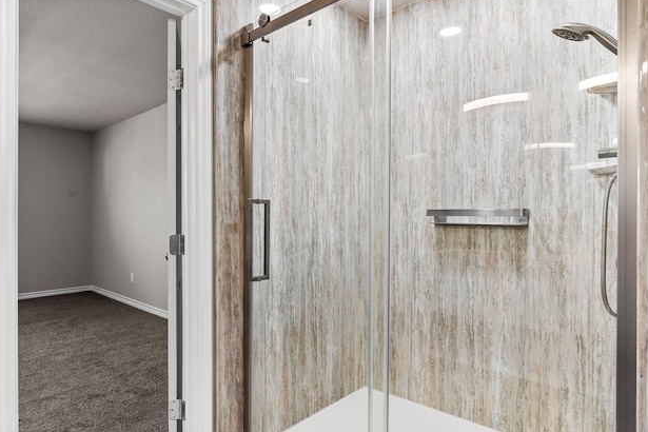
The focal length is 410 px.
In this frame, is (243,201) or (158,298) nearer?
(243,201)

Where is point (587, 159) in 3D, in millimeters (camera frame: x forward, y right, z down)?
(1379, 891, -190)

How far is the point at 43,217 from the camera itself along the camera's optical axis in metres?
5.82

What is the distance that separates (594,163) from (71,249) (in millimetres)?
6690

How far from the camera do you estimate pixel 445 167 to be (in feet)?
5.79

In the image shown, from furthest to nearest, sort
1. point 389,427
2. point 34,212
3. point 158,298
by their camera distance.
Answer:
point 34,212 → point 158,298 → point 389,427

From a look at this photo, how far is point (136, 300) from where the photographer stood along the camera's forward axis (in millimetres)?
5233

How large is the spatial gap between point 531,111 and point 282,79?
41.6 inches

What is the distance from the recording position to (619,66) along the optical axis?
1.07 meters

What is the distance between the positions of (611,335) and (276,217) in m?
1.33

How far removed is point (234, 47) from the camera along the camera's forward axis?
1.89m

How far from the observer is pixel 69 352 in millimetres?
3506

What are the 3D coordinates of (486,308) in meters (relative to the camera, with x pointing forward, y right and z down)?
(1.69, 0.68, 0.38)

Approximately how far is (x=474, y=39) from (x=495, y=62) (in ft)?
0.48

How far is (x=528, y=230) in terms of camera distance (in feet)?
5.15

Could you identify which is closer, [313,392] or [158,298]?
[313,392]

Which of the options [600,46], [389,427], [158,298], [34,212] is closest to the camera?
[600,46]

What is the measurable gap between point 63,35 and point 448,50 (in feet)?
9.25

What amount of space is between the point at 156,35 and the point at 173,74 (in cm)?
152

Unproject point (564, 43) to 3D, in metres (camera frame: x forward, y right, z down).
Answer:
(1.48, 0.87, -0.62)

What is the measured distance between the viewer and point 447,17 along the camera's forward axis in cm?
179

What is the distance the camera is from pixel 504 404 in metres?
1.66
